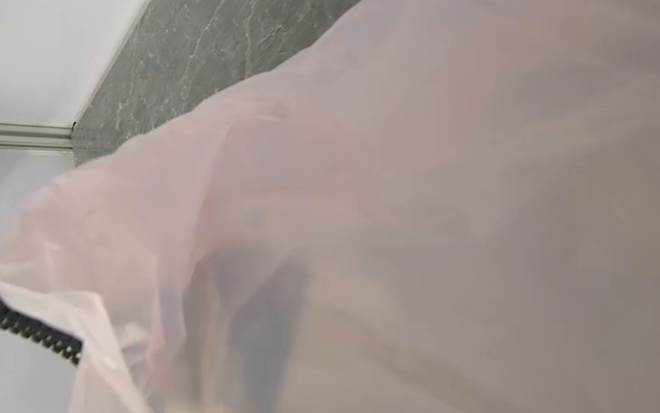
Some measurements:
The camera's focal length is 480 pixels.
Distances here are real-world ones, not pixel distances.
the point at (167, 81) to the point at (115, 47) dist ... 7.5 inches
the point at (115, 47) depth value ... 25.1 inches
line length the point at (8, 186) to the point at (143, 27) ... 14.6 inches
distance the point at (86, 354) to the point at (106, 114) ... 25.2 inches
